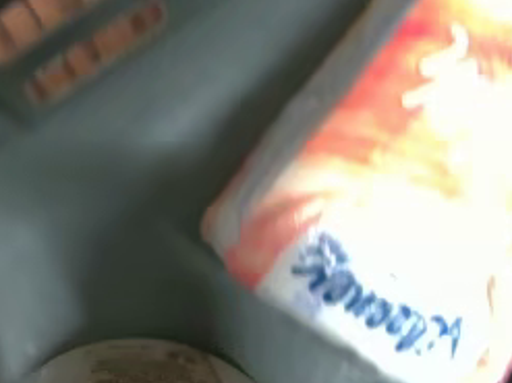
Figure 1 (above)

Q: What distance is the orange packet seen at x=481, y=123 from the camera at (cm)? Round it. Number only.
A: 11
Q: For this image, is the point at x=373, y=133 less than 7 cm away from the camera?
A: No.
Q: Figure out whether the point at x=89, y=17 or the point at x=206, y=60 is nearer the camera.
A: point at x=89, y=17
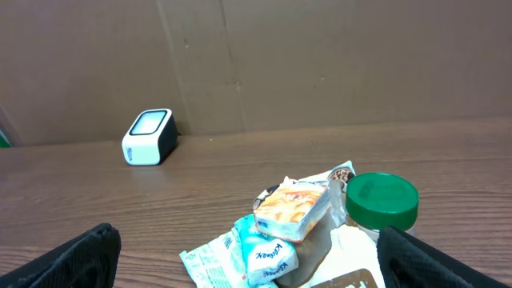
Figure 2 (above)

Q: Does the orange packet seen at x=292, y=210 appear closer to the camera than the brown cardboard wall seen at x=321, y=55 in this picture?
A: Yes.
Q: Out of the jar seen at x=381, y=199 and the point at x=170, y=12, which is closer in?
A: jar seen at x=381, y=199
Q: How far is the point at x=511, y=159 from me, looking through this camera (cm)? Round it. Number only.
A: 40
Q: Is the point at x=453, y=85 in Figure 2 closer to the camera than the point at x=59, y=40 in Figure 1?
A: No.
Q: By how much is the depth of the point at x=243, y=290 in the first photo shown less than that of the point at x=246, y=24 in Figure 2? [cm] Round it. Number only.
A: 41
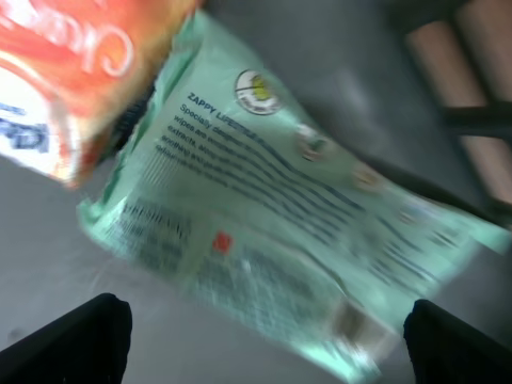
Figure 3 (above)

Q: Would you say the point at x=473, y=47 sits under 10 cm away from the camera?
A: Yes.
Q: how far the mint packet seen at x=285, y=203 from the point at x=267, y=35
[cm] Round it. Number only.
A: 6
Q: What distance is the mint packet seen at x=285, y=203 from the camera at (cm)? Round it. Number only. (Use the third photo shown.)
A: 10
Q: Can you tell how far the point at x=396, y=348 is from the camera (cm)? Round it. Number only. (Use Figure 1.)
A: 11
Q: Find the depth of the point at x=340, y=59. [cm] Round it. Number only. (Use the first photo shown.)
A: 12
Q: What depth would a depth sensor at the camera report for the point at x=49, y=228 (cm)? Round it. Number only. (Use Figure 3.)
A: 13
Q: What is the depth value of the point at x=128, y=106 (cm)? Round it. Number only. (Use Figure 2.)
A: 69
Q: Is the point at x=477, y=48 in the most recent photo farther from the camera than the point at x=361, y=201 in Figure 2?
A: No.
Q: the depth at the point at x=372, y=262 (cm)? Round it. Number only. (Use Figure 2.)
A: 21
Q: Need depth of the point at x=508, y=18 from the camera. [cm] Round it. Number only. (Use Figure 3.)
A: 7
